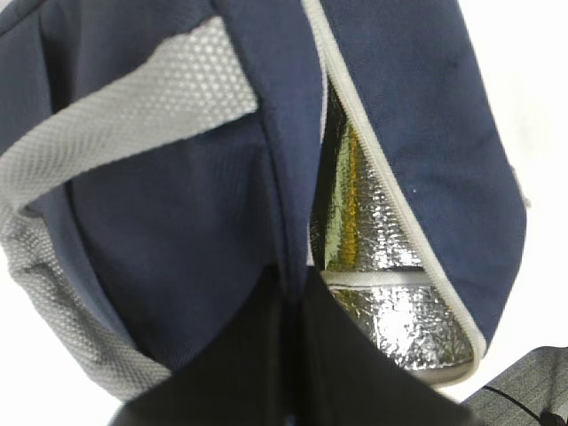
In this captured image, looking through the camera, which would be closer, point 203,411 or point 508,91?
point 203,411

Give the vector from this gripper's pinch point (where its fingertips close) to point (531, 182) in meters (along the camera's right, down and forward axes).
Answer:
(0.209, -0.046, 0.257)

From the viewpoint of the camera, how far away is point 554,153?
38.6cm

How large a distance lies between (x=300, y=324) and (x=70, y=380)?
22.8 cm

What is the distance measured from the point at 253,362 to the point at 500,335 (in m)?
0.357

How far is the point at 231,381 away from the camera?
0.065 meters

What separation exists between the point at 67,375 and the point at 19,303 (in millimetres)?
51

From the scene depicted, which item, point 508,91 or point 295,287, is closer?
point 295,287

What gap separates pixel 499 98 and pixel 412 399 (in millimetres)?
366

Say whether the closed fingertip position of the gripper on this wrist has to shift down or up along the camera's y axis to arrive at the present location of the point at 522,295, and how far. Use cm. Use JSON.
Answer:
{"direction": "down", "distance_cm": 5.0}

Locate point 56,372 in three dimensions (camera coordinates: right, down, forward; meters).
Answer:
(-0.134, 0.102, 0.259)

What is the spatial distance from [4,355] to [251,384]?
9.86 inches

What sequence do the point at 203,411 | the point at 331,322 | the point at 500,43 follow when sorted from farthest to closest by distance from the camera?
the point at 500,43 → the point at 331,322 → the point at 203,411

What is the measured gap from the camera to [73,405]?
262 millimetres

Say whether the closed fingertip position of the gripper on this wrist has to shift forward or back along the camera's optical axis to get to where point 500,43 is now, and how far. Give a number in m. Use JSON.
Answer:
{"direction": "forward", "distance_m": 0.250}

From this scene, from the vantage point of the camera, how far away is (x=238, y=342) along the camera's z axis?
3.10 inches

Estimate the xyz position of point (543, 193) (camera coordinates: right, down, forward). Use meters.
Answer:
(0.224, -0.005, 0.381)

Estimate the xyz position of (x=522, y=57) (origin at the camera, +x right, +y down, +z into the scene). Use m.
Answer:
(0.204, -0.121, 0.377)

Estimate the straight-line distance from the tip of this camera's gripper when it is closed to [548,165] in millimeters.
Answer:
353

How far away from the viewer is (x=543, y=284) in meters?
0.379

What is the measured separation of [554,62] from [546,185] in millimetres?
110

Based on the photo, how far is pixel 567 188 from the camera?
0.390 m

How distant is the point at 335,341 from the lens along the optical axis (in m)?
0.080

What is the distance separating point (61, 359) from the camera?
26.1 cm

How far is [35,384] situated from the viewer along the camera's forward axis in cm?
25.5

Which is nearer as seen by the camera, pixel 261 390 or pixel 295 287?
pixel 261 390

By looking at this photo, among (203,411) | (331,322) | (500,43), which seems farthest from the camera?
(500,43)
